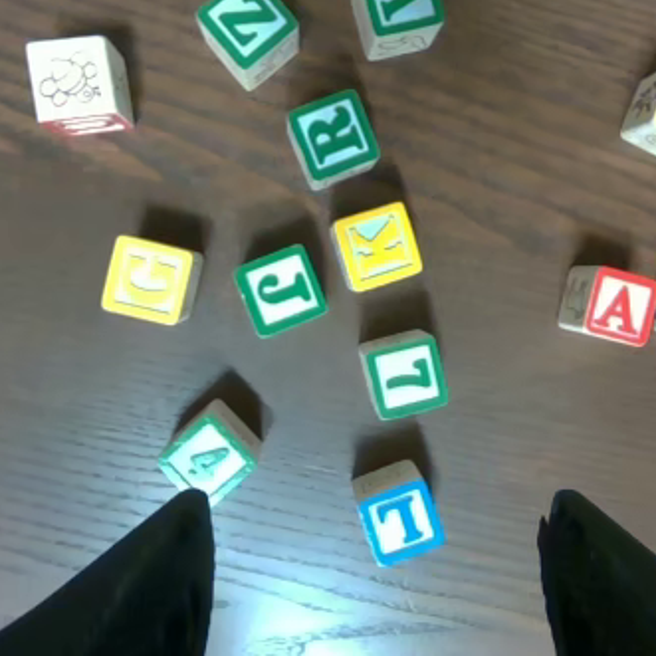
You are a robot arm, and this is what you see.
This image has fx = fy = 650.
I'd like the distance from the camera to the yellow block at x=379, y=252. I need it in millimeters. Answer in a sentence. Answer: The yellow block at x=379, y=252 is at a depth of 260 mm.
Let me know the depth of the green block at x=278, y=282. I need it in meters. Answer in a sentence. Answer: In this image, the depth of the green block at x=278, y=282 is roughly 0.26 m.
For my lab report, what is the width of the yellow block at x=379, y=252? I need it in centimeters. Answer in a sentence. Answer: From the image, the width of the yellow block at x=379, y=252 is estimated at 3 cm.
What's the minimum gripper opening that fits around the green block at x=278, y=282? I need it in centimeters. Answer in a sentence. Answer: From the image, the width of the green block at x=278, y=282 is estimated at 3 cm.
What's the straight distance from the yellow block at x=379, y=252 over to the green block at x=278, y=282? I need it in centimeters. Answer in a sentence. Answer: As the crow flies, the yellow block at x=379, y=252 to the green block at x=278, y=282 is 4 cm.
